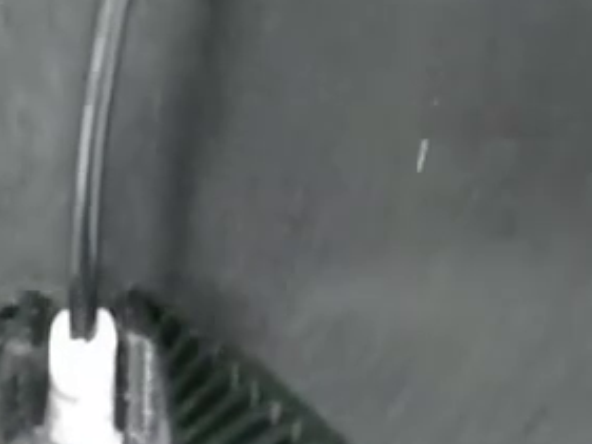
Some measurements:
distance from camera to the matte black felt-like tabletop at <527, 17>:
11 cm
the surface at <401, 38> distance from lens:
11 cm
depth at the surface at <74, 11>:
11 cm
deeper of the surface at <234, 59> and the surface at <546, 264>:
the surface at <546, 264>
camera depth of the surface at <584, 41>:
12 cm
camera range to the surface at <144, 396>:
12 cm
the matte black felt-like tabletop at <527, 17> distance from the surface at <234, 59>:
3 cm
